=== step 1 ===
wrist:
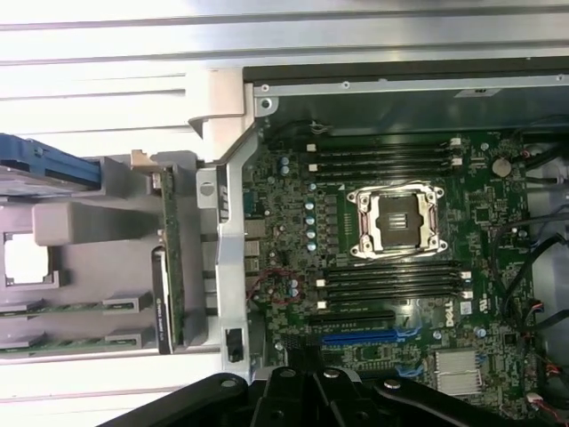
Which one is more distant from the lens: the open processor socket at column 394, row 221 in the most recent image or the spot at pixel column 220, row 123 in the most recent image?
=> the open processor socket at column 394, row 221 in the most recent image
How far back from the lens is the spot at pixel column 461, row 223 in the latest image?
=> 36.7 cm
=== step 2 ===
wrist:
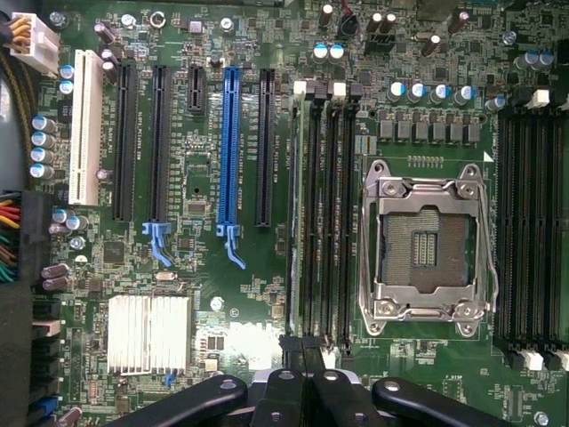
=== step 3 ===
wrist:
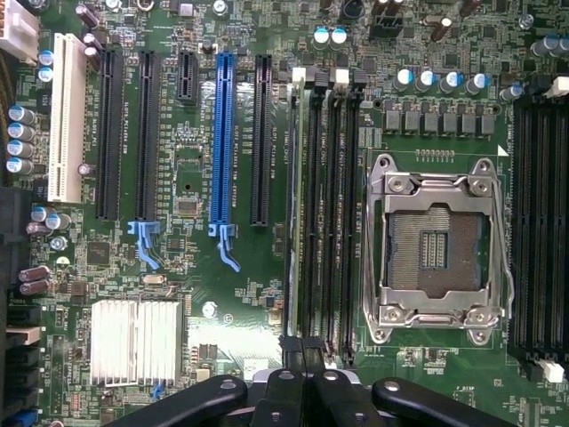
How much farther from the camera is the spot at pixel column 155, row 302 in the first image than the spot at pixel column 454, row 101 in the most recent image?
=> 10.3 cm
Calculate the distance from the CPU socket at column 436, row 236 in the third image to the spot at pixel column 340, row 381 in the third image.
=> 12.0 cm
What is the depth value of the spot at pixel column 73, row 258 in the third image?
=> 18.9 cm
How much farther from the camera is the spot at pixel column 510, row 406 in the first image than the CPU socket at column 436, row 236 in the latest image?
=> 17.6 cm
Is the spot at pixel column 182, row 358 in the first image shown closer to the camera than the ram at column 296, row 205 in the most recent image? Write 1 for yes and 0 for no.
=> 0
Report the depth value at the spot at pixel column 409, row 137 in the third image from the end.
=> 36.5 cm
